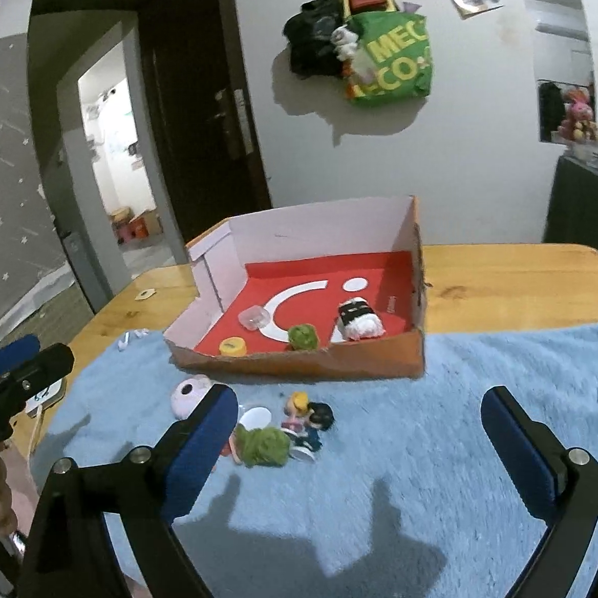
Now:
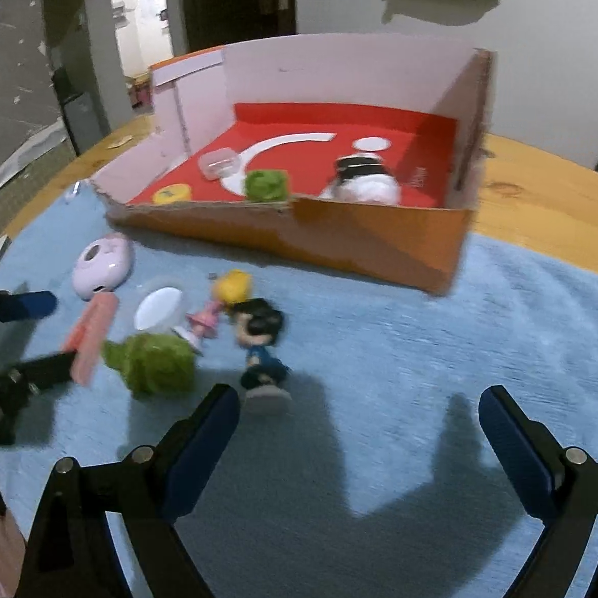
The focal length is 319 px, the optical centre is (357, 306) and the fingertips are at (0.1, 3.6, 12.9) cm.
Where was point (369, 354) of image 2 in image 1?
[386, 417]
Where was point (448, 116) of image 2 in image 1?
[404, 250]
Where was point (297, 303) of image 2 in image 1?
[339, 400]
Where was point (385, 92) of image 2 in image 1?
[355, 242]
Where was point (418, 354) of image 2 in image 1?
[412, 411]
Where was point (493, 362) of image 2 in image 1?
[457, 404]
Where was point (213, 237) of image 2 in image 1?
[271, 371]
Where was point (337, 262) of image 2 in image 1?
[355, 372]
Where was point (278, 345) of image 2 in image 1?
[335, 423]
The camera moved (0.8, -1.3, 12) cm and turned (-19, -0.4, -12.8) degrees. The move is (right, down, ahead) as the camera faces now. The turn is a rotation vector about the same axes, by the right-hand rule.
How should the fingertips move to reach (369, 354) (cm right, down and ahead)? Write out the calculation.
Match in image 1: (386, 417)
Lens distortion: too large to triangulate
Estimated depth ~ 14.0 cm
Right of the camera = (x - centre x) * depth / focal length = (369 - 357) * 14.0 / 319 = 0.5 cm
Down from the camera = (y - centre y) * depth / focal length = (354 - 306) * 14.0 / 319 = 2.1 cm
From the fingertips = (right, down, depth) - fingertips = (0.5, 2.1, 14.0) - (0.1, 3.6, 12.9) = (0.4, -1.5, 1.1) cm
Would closing now pinch that exact spot? maybe
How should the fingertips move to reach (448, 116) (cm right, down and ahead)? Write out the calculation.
Match in image 1: (404, 250)
Lens distortion: too large to triangulate
Estimated depth ~ 25.0 cm
Right of the camera ~ 8.5 cm
Down from the camera ~ -17.7 cm
From the fingertips = (right, down, depth) - fingertips = (8.5, -17.7, 25.0) - (0.1, 3.6, 12.9) = (8.4, -21.3, 12.1) cm
Would closing now pinch that exact spot? no
